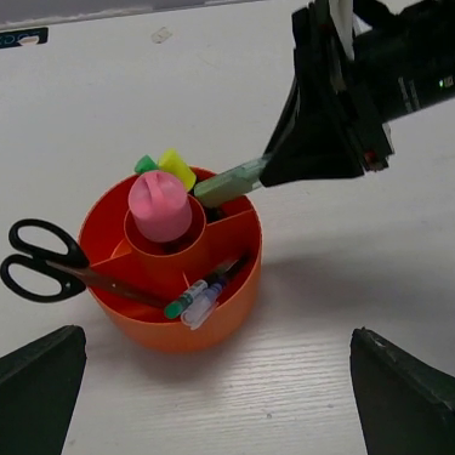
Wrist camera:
The black-handled scissors at (67,267) lie at a distance from the pink highlighter at (159,205) of about 91 millimeters.
The estimated width of the pink highlighter is 39 millimeters.
The camera depth at the pink highlighter is 322 millimeters.
The black-handled scissors have a depth from the camera of 355 millimeters.
